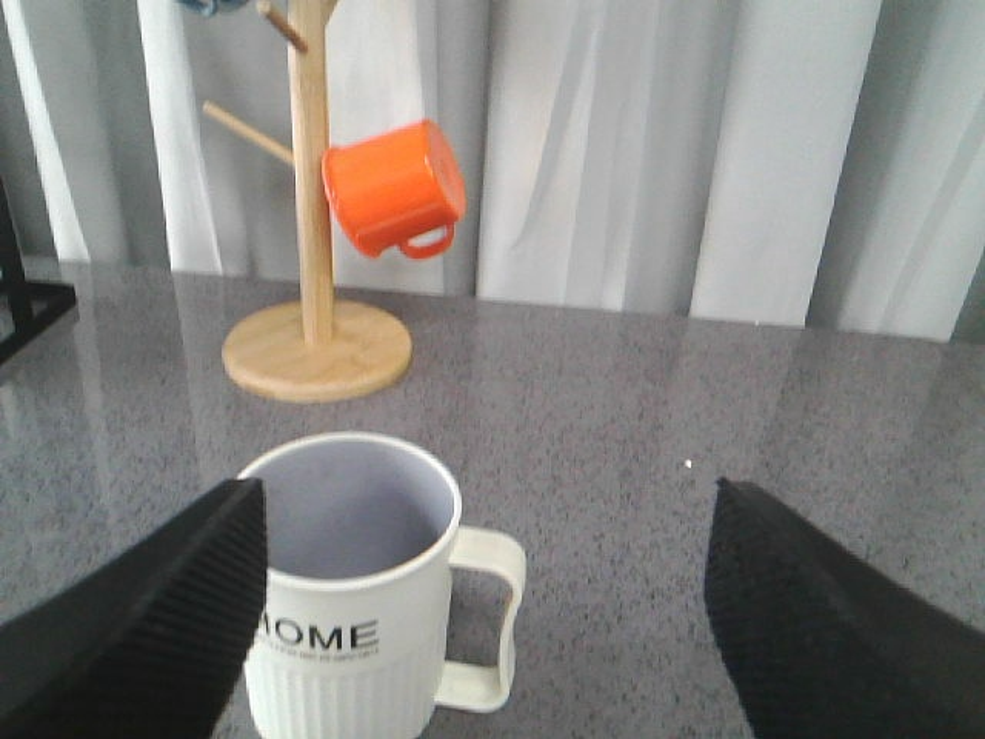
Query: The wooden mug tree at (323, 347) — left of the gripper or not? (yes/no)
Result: Yes.
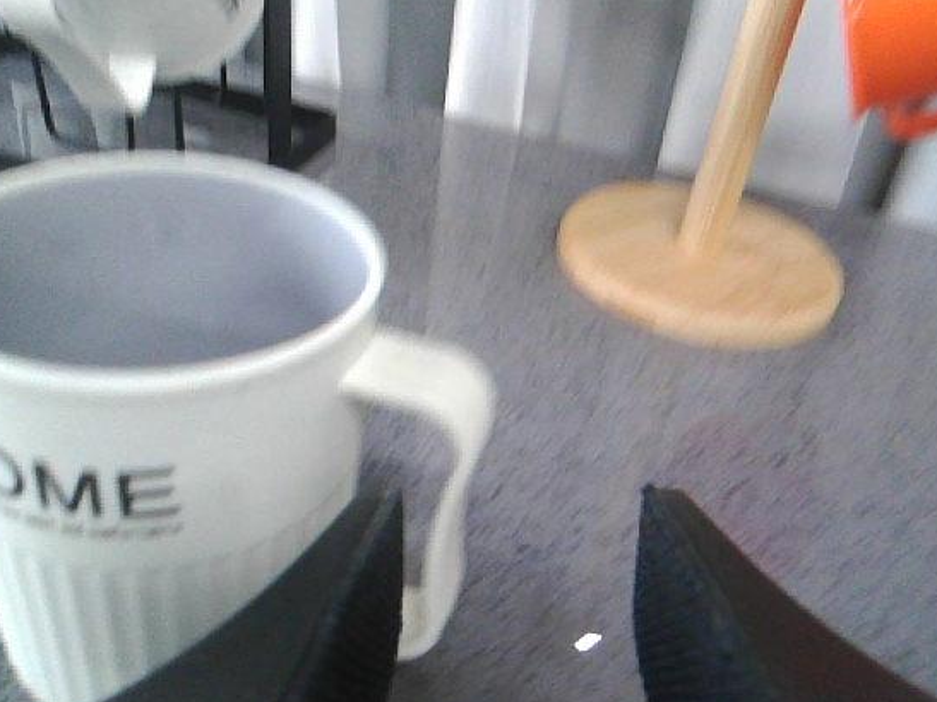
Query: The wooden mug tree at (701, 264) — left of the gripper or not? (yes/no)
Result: No.
